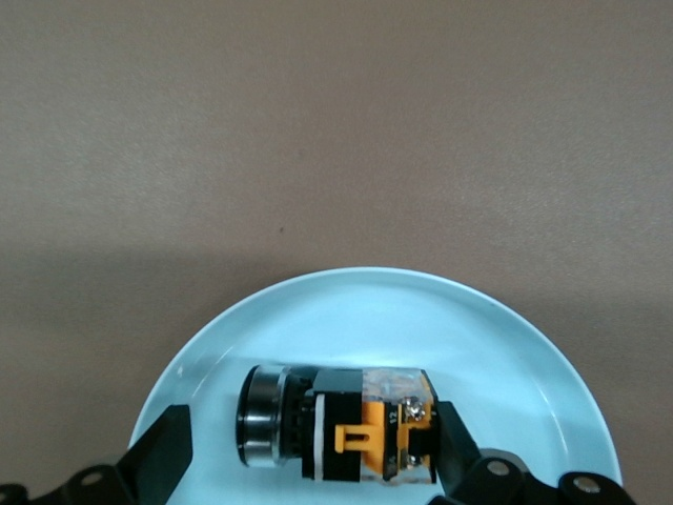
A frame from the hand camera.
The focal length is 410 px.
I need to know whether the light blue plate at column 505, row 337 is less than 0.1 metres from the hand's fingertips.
yes
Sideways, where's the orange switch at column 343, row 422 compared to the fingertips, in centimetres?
1.2 right
